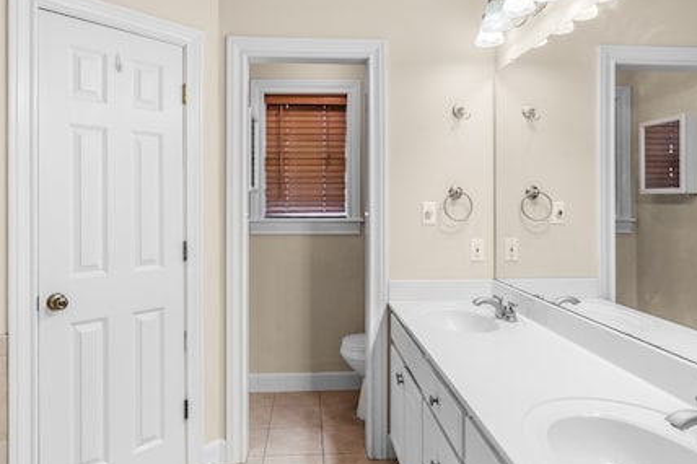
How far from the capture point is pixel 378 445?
2400mm

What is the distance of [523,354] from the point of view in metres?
1.54

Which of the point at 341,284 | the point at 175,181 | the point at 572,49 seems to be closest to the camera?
the point at 572,49

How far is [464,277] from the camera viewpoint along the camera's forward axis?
2.38m

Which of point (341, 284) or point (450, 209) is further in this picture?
point (341, 284)

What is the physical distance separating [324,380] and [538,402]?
2.25 m

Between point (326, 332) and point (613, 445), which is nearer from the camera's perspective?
point (613, 445)

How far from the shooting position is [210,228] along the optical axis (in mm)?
2201

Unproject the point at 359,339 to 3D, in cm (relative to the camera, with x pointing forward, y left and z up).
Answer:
(288, -6, -65)

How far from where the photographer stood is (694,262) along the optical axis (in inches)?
47.8

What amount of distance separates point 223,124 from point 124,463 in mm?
1540

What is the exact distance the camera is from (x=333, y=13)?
2.25 m

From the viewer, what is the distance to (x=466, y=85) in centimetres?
232

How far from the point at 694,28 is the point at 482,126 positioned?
1.23m

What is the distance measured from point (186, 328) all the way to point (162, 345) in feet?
0.41

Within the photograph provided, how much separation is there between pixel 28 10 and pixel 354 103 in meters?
2.02

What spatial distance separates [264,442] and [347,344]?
2.31 feet

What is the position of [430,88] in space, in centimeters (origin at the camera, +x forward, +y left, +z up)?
(231, -41, 73)

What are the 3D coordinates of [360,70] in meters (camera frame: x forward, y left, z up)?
(3.18, -0.08, 1.13)

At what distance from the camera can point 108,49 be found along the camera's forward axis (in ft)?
5.98

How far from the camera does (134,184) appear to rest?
6.33 ft

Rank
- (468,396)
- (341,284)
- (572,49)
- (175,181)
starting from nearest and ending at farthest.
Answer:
(468,396) < (572,49) < (175,181) < (341,284)

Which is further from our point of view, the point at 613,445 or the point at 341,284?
the point at 341,284
